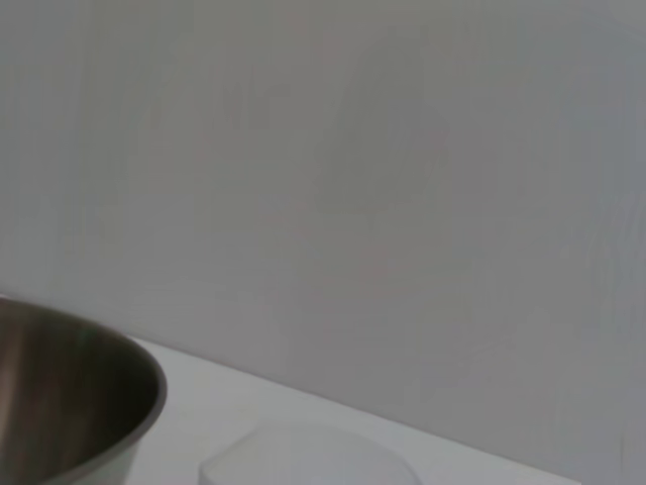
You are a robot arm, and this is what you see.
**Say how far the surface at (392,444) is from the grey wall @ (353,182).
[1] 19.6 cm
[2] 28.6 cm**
1

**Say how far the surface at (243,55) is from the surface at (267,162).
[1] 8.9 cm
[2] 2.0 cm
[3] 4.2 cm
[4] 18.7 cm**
1

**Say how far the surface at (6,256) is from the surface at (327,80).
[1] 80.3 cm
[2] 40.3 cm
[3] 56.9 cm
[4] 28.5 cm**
2

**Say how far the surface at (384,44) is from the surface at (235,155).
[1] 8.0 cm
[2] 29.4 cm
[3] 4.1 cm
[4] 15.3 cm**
4

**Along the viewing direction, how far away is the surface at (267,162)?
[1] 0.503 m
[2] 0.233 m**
1

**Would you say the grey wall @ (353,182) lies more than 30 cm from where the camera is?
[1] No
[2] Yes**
2

